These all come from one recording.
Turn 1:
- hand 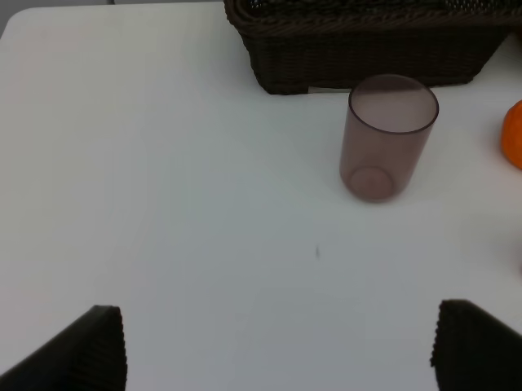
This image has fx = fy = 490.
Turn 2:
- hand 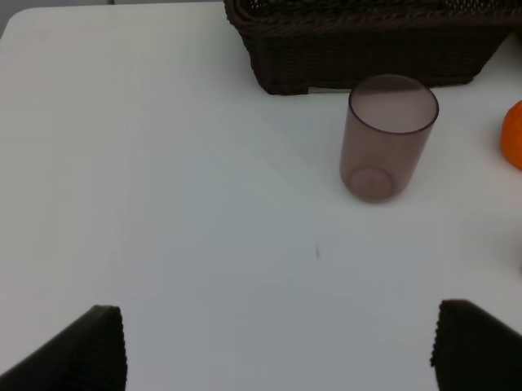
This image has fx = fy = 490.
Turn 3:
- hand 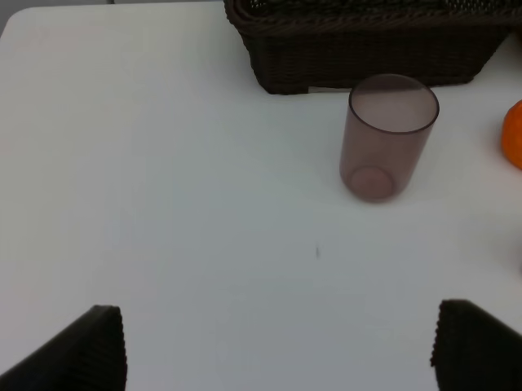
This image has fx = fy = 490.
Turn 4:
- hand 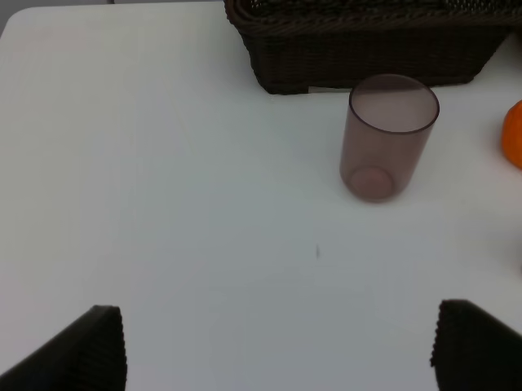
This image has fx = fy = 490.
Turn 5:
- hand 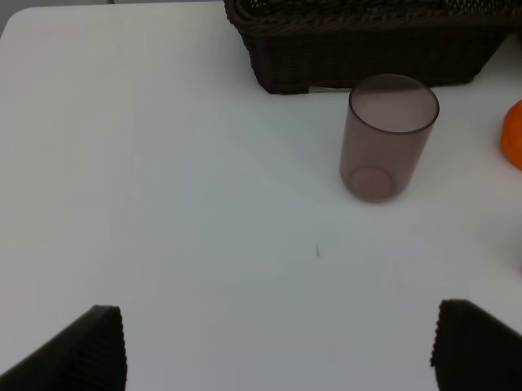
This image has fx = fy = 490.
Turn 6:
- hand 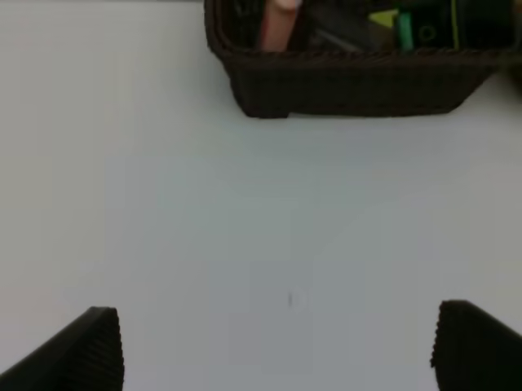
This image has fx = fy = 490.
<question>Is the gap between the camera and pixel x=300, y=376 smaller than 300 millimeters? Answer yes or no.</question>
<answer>No.</answer>
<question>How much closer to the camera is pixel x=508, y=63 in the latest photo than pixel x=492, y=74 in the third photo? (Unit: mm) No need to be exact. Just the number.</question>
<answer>141</answer>
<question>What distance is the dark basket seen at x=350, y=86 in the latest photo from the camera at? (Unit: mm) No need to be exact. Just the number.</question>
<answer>469</answer>
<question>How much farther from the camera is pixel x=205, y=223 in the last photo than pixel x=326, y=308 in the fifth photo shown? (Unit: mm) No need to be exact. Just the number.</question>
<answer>64</answer>
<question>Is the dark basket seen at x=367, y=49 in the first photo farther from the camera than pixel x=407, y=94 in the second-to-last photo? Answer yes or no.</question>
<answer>Yes.</answer>
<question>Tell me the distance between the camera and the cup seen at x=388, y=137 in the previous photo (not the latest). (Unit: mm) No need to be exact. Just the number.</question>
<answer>375</answer>
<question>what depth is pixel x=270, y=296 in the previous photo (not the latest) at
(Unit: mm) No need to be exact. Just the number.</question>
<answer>393</answer>
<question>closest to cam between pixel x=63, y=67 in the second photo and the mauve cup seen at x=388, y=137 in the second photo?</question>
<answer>mauve cup seen at x=388, y=137 in the second photo</answer>
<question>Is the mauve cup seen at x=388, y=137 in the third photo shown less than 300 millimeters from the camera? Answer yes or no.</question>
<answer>No.</answer>
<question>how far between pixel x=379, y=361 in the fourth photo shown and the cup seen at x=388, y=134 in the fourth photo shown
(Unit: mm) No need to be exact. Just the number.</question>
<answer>166</answer>
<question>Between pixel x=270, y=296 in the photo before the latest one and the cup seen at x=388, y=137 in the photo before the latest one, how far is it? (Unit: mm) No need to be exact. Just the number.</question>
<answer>153</answer>
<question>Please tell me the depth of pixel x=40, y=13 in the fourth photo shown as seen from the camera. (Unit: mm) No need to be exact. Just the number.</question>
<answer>664</answer>
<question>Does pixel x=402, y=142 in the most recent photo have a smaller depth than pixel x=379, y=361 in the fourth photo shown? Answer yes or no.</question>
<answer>No.</answer>
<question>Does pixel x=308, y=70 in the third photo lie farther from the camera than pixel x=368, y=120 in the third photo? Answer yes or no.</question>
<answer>Yes.</answer>
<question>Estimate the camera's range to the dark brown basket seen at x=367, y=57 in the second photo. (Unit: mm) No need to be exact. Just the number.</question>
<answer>493</answer>
